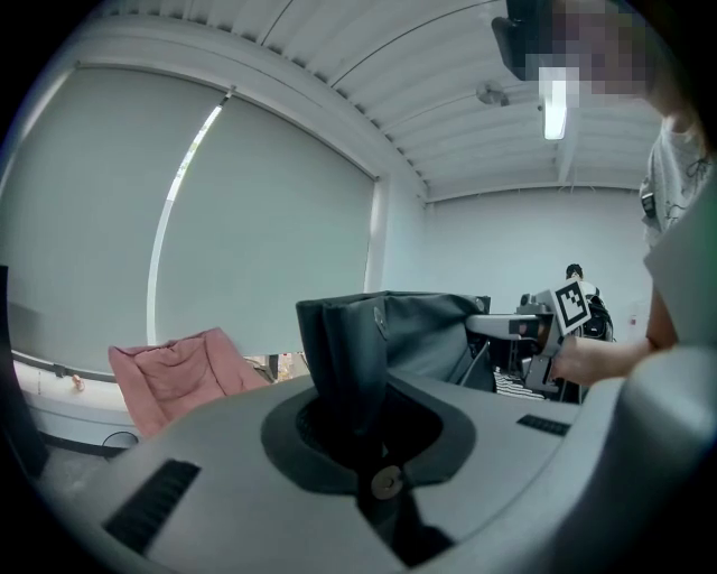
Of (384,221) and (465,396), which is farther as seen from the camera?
(384,221)

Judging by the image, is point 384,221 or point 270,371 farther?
point 384,221

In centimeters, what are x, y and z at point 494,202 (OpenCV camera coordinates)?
(186.3, -116.0, 184.0)

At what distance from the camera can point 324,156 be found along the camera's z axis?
1366mm

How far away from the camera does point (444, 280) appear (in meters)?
2.217

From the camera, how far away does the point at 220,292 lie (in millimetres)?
887

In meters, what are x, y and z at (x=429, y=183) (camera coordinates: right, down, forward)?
(1.062, -1.571, 2.251)

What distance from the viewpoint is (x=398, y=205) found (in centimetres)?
189.9

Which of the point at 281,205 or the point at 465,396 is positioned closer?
the point at 465,396

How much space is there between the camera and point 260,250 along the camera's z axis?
1068 millimetres

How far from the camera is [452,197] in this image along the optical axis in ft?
7.129

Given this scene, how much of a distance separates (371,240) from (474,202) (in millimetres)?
1677

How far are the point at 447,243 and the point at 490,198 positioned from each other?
912 mm

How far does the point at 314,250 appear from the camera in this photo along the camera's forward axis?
1385 millimetres

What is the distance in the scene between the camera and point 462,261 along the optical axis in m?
2.096

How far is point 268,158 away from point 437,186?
2.331 m

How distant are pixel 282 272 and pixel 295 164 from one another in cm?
91.5
